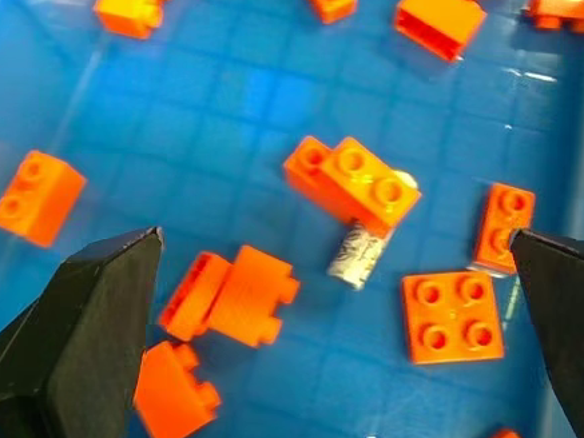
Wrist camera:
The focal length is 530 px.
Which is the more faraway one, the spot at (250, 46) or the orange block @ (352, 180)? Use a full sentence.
In terms of distance to the camera, between the spot at (250, 46) and the orange block @ (352, 180) the larger belongs to the spot at (250, 46).
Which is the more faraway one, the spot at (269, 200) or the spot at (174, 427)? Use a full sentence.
In terms of distance to the camera, between the spot at (269, 200) and the spot at (174, 427) the larger belongs to the spot at (269, 200).
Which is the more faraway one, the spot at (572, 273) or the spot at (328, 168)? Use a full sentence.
In terms of distance to the camera, between the spot at (572, 273) and the spot at (328, 168) the larger belongs to the spot at (328, 168).
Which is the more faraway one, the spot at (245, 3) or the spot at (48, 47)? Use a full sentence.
In terms of distance to the camera, between the spot at (245, 3) and the spot at (48, 47) the larger belongs to the spot at (245, 3).
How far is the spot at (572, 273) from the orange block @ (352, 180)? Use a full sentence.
Measured in 3D, the distance from the spot at (572, 273) to the orange block @ (352, 180) is 0.10 m.
